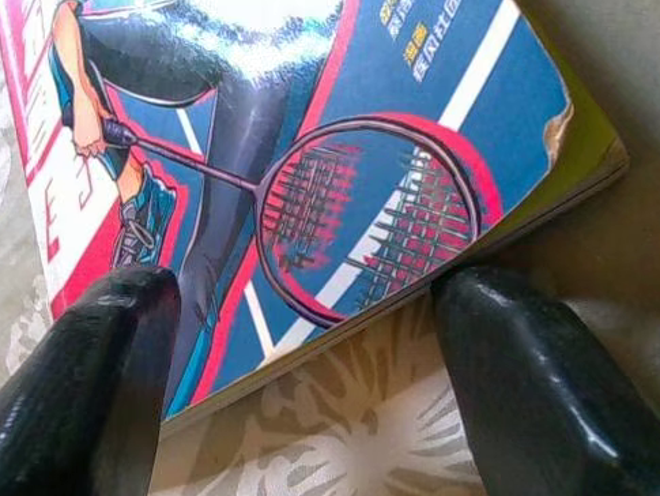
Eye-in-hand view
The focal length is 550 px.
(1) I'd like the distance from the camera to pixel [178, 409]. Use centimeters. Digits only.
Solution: 11.8
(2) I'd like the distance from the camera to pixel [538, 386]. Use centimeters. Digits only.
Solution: 6.5
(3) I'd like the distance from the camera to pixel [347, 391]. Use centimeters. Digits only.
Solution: 11.2
